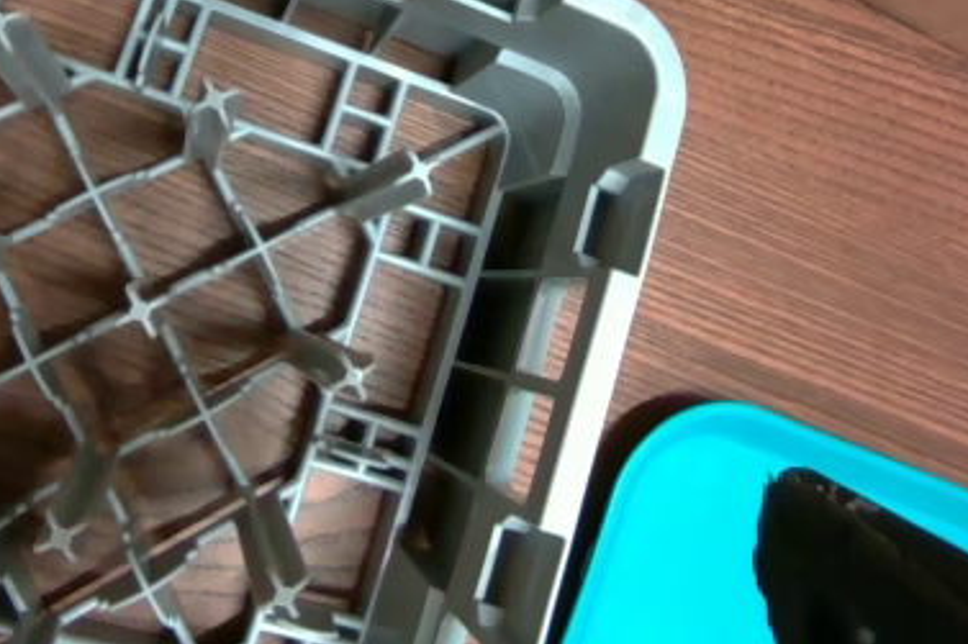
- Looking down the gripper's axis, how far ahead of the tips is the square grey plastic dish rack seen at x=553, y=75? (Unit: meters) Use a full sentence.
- Ignoring sideways offset, the square grey plastic dish rack seen at x=553, y=75 is ahead of the fingertips along the gripper's pointing direction by 0.174 meters.
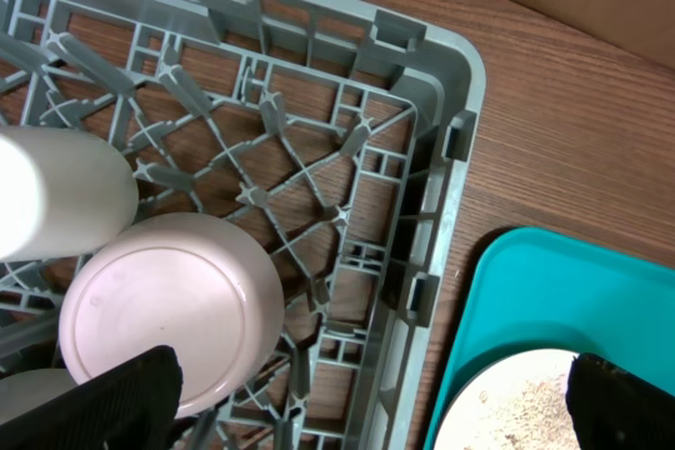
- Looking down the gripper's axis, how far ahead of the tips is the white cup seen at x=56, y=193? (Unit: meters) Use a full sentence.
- Ignoring sideways offset, the white cup seen at x=56, y=193 is ahead of the fingertips along the gripper's pointing direction by 0.095 meters.
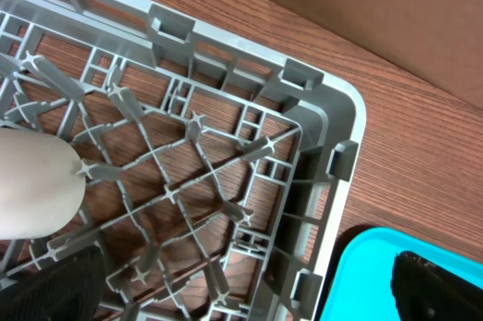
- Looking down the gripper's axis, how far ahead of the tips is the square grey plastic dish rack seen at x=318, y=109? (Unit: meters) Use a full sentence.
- Ignoring sideways offset, the square grey plastic dish rack seen at x=318, y=109 is ahead of the fingertips along the gripper's pointing direction by 0.174 meters.
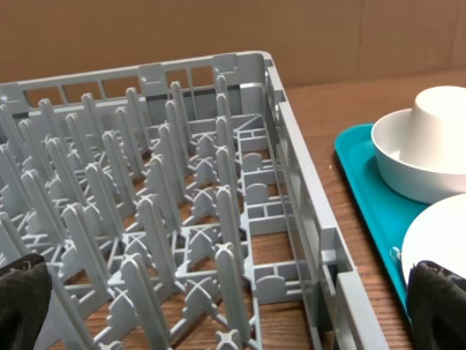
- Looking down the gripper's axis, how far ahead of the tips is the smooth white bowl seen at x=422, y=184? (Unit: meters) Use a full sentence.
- Ignoring sideways offset, the smooth white bowl seen at x=422, y=184 is ahead of the fingertips along the gripper's pointing direction by 0.199 meters.
